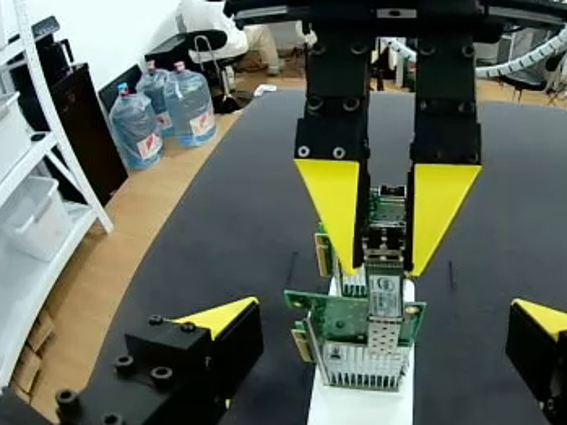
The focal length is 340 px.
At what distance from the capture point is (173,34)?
7.976 feet

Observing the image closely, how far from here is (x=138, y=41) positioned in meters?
2.13

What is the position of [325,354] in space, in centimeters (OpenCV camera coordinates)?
(2.0, 8.3, 18.8)

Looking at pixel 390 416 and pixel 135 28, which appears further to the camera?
pixel 135 28

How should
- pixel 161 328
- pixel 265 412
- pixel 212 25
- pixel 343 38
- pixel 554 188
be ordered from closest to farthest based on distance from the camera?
pixel 161 328, pixel 343 38, pixel 265 412, pixel 554 188, pixel 212 25

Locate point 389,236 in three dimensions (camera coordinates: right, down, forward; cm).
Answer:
(3.7, 0.9, 11.6)

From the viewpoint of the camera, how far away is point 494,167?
1.326ft

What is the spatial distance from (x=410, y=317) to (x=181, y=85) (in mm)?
1926

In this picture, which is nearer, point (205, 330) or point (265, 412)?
point (205, 330)

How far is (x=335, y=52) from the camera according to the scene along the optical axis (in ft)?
0.38

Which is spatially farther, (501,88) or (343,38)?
(501,88)

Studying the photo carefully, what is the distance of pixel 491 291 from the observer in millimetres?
283

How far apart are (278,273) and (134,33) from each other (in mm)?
2416

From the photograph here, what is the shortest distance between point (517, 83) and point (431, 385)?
6.133 feet

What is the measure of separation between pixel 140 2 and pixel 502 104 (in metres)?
2.48

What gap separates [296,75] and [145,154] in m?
1.37

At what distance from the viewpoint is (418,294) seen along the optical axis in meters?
0.30

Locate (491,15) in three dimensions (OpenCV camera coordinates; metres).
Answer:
(0.075, -0.076, 0.096)

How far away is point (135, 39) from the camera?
6.878 ft

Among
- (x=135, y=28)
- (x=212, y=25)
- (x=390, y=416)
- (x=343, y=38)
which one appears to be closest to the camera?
(x=343, y=38)

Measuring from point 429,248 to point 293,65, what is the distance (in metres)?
2.92

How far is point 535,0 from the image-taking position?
0.276ft

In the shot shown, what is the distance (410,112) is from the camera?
534 millimetres
